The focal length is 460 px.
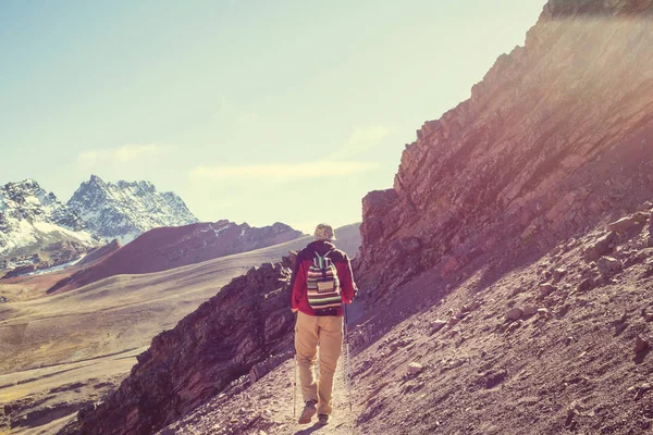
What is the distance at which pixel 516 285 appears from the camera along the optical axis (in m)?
10.9

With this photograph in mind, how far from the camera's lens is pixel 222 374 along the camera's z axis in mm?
22625

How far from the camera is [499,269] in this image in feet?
47.9

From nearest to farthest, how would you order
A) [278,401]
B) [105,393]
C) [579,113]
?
[278,401] < [579,113] < [105,393]

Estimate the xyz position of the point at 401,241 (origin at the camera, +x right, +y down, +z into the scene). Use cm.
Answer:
(415, 136, 2573)

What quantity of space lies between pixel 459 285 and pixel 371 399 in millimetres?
8598

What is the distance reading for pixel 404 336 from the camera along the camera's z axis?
1263 centimetres

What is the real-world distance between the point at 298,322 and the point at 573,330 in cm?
408

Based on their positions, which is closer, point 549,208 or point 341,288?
point 341,288

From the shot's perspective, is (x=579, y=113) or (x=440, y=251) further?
(x=440, y=251)

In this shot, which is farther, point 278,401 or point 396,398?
point 278,401

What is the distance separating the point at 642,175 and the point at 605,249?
6.22 metres

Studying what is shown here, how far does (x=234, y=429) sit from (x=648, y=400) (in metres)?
8.12

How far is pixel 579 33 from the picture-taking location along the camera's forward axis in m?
21.6

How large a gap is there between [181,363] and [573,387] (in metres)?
23.2

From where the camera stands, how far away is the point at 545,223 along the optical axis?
15773 mm

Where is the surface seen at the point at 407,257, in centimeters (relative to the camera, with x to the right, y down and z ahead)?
(434, 213, 2477)

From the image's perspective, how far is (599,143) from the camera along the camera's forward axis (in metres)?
18.0

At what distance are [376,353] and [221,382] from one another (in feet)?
40.4

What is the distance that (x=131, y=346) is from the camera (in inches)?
2923

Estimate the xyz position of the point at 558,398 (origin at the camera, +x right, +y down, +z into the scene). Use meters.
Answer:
(2.31, 1.80, 4.61)

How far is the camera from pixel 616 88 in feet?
60.8

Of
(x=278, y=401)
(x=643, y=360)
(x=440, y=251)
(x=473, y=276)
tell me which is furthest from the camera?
(x=440, y=251)
